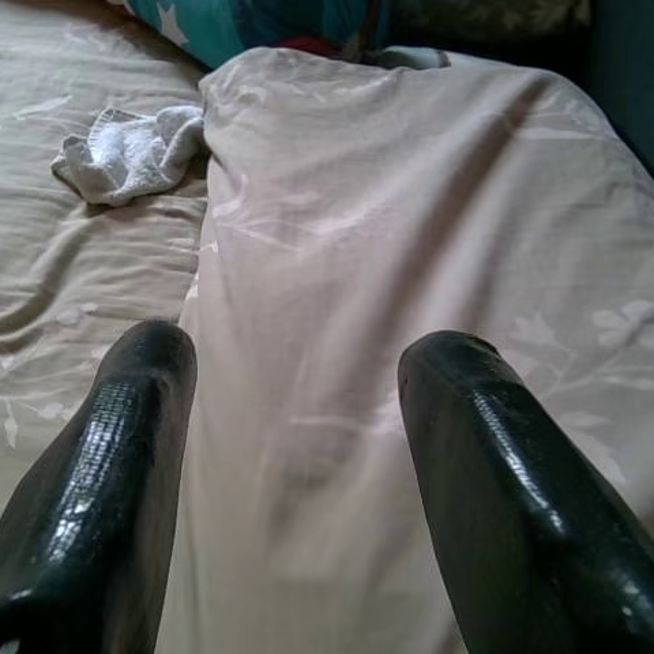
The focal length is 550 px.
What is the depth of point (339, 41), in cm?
60.8
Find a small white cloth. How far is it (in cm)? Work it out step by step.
Pixel: (132, 156)
Edge pixels: (54, 160), (195, 154)
Size in pixels = sqrt((195 - 54)^2 + (160 - 154)^2) = 141 px
Actual size ≈ 14.8 cm
Depth = focal length * actual size / size in pixels = 550 * 14.8 / 141 = 57.7 cm
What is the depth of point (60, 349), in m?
0.431
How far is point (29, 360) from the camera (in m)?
0.421
